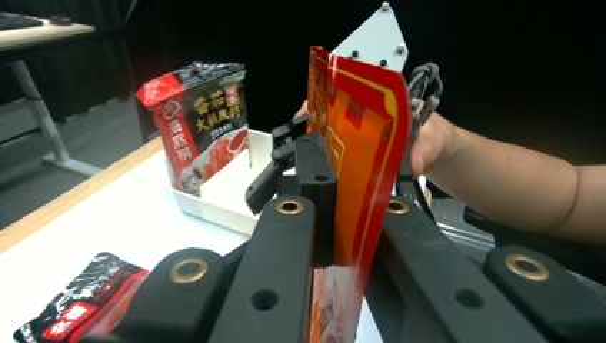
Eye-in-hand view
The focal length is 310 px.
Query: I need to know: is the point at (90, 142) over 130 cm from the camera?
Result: yes
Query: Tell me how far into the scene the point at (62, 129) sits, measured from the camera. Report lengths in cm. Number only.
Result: 209.8
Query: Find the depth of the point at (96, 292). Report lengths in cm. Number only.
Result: 35.2
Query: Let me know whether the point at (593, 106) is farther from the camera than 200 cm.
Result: no
